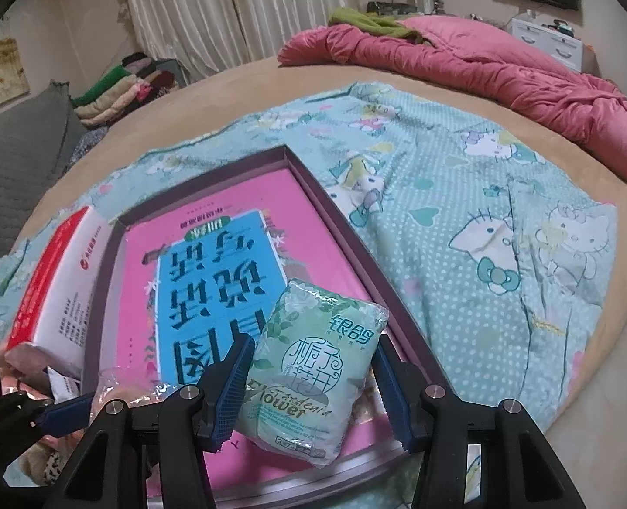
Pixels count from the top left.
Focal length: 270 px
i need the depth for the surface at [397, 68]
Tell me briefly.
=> The camera is separated from the surface at [397, 68] by 22.9 inches.
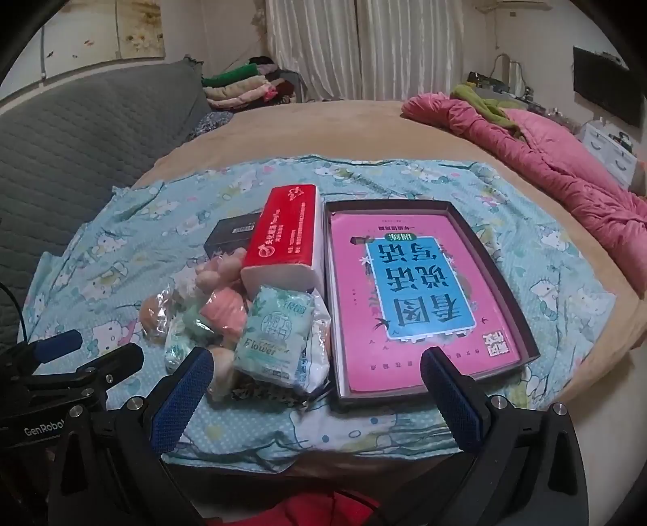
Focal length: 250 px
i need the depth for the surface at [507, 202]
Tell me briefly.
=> The camera is separated from the surface at [507, 202] by 16.1 inches.
